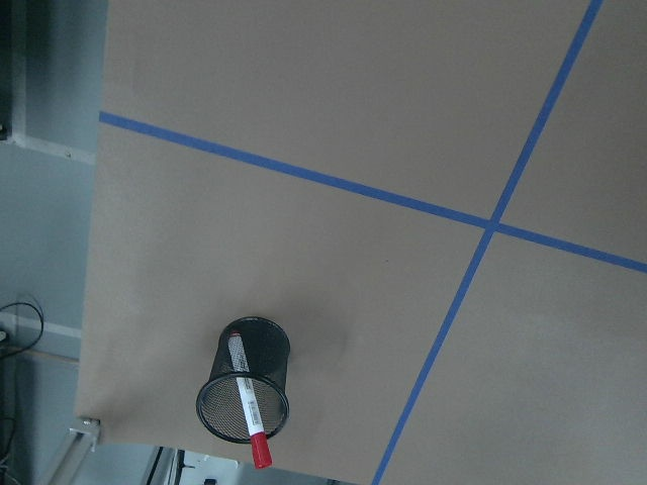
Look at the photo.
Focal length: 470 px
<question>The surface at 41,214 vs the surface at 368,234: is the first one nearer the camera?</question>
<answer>No</answer>
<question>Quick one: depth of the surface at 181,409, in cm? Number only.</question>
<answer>58.5</answer>
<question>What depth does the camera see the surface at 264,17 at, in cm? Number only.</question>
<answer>40.2</answer>
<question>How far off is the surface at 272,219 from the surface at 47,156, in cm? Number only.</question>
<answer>114.1</answer>
